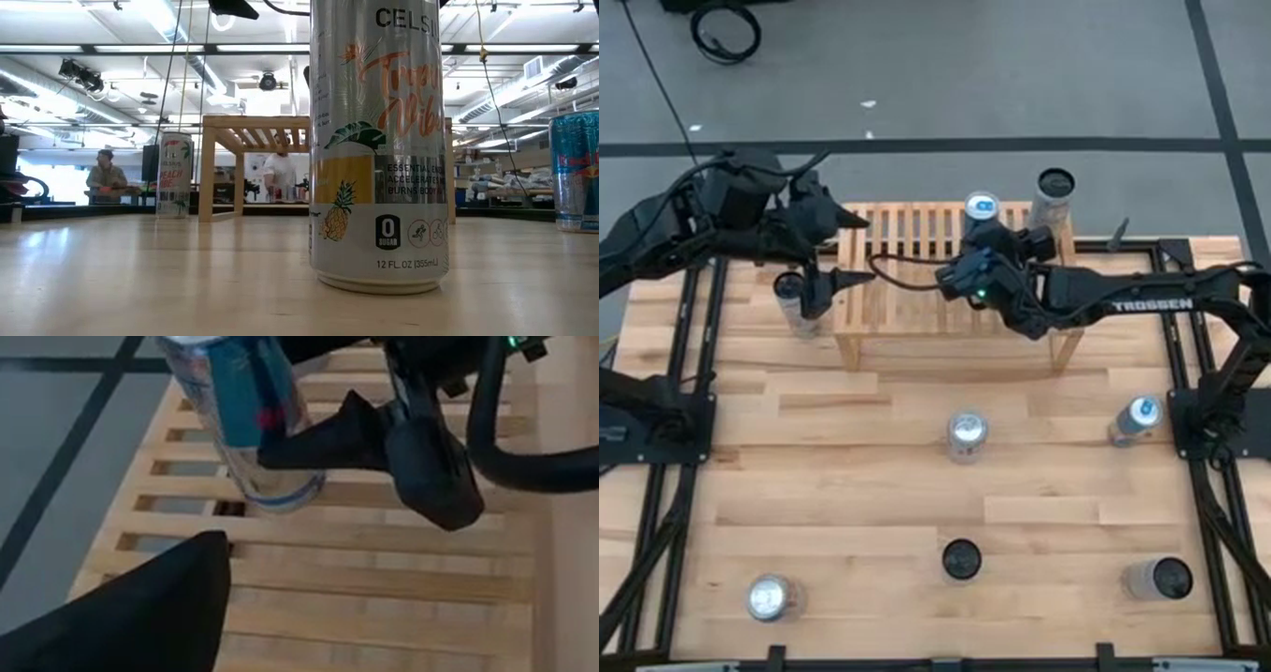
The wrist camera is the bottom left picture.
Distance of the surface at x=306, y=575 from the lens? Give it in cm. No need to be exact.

Approx. 34 cm

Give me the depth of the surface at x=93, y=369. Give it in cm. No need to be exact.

Approx. 224 cm

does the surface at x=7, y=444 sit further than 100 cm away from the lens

Yes

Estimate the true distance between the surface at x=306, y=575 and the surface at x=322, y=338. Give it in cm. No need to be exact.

Approx. 12 cm

